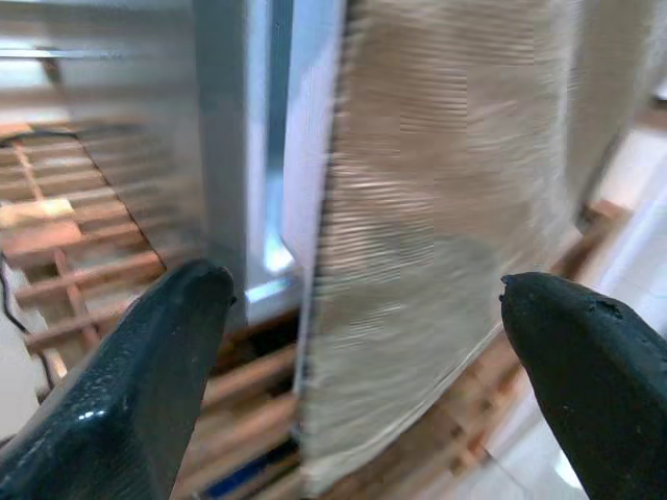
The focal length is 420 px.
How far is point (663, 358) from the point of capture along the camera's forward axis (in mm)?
61

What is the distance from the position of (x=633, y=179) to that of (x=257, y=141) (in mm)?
492

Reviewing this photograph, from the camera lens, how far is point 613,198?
0.513 metres

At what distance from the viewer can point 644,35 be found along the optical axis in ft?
0.784

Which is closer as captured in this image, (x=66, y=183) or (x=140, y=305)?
(x=140, y=305)

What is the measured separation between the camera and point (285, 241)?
0.235 metres

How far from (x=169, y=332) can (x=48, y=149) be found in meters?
0.512

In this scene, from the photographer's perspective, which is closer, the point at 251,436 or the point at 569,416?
the point at 569,416

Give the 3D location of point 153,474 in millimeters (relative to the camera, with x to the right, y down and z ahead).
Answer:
(-28, 36, 65)

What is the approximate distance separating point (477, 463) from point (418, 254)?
2.500 ft

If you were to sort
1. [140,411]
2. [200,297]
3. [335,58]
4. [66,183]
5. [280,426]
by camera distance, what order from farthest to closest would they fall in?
[66,183] > [280,426] > [335,58] > [200,297] > [140,411]

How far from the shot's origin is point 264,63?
16.9 centimetres

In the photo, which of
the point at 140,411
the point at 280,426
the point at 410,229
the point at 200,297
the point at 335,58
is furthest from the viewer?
the point at 280,426

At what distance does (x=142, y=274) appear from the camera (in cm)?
32.0

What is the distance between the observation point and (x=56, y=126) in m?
0.515

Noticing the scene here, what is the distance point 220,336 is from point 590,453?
0.252 ft

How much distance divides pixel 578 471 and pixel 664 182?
20.63 inches

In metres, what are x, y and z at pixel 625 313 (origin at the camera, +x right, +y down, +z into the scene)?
(0.050, 0.011, 0.071)

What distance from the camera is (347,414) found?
0.250m

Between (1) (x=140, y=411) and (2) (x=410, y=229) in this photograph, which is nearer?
(1) (x=140, y=411)

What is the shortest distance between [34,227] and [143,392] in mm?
347

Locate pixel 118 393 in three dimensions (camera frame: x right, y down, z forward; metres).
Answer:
(-0.029, 0.020, 0.057)

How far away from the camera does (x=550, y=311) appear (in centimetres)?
8.1
